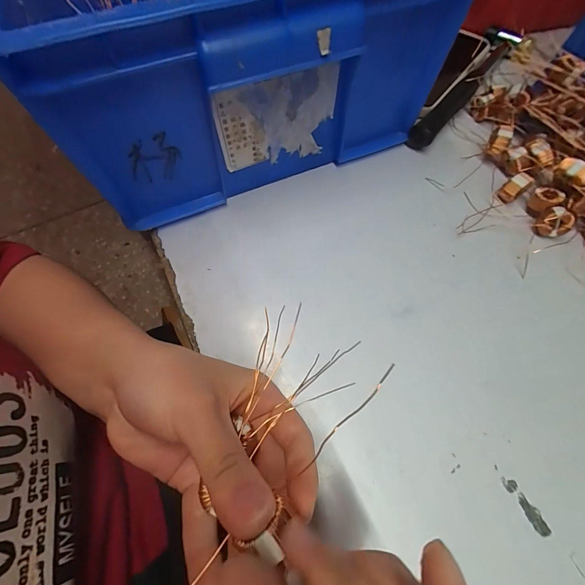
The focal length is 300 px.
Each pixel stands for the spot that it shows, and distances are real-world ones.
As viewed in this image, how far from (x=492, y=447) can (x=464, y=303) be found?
10.1 cm

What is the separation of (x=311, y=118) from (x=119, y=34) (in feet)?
0.470

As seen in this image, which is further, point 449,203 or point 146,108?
point 449,203

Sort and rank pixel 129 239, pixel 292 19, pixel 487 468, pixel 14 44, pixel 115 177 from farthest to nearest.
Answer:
pixel 129 239, pixel 115 177, pixel 487 468, pixel 292 19, pixel 14 44

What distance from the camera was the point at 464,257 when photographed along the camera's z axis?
10.21 inches

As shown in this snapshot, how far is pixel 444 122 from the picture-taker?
1.019 ft

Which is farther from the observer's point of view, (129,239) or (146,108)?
(129,239)

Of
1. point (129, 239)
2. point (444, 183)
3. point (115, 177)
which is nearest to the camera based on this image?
point (115, 177)

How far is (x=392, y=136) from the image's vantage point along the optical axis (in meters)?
0.302

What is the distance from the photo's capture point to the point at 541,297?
244 mm

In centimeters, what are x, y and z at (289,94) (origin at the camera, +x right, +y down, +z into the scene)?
(-0.2, -14.3, 22.0)

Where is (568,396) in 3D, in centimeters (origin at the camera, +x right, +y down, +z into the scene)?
(19.2, 7.2, 21.2)

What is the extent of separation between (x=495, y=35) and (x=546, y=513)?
49.1cm

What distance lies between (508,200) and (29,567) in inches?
16.28

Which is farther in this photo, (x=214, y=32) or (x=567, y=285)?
(x=567, y=285)

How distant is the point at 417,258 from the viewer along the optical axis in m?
0.259

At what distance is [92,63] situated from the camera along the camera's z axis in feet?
0.500

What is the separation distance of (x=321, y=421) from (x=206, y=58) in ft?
0.750

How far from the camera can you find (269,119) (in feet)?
0.762

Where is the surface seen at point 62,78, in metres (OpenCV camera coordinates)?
(-0.116, -0.108, 0.153)

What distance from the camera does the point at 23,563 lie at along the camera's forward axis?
149mm

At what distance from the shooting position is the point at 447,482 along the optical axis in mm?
190

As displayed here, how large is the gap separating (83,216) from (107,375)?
1288 millimetres
